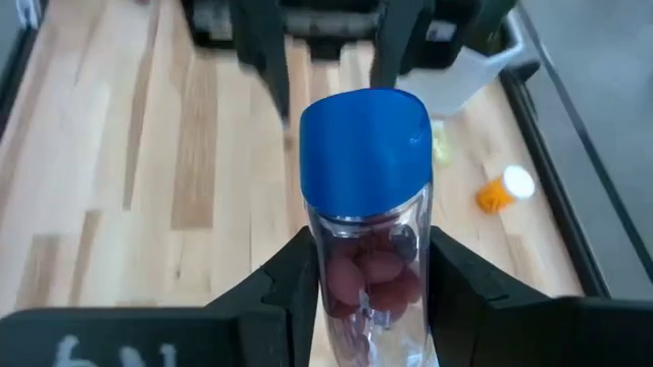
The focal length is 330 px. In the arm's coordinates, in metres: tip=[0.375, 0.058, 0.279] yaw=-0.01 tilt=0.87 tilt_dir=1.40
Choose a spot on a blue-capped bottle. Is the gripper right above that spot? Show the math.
Blue-capped bottle: at (368, 204)
Where the gripper would land: (364, 241)
Gap right in the image ~ -0.007 m
Gap up in the image ~ -0.002 m
Image right, in the arm's axes = (cos(yaw), sin(yaw)) = (cos(-0.01), sin(-0.01)) = (1.000, -0.010)
Image up, in the arm's axes = (-sin(yaw), cos(yaw)) = (0.010, 1.000)
Move = gap right * image right + gap up * image up = -0.007 * (1.000, -0.010) + (-0.002) * (0.010, 1.000) = (-0.007, -0.002) m
Target = tip + move = (0.375, 0.058) + (-0.007, -0.002) = (0.368, 0.056) m
Distance to move = sqrt((-0.007)**2 + (-0.002)**2) = 0.007 m
Lined up (within 0.02 m)? 0.007 < 0.02, so yes
